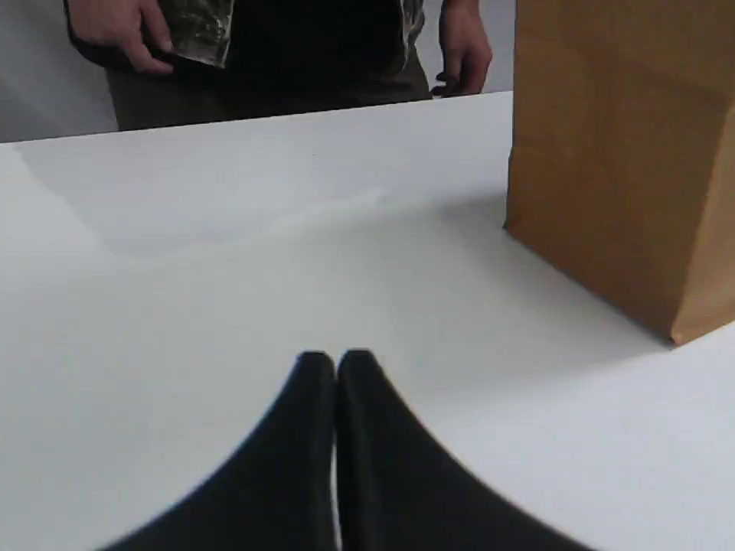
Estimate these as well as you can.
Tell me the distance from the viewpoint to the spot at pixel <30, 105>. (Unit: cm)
101 centimetres
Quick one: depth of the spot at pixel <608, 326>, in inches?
16 inches
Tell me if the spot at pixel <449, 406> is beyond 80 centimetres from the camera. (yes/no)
no
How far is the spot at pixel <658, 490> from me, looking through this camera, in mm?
309 millimetres
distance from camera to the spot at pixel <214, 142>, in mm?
616 millimetres
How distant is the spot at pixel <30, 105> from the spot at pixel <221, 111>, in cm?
42 centimetres
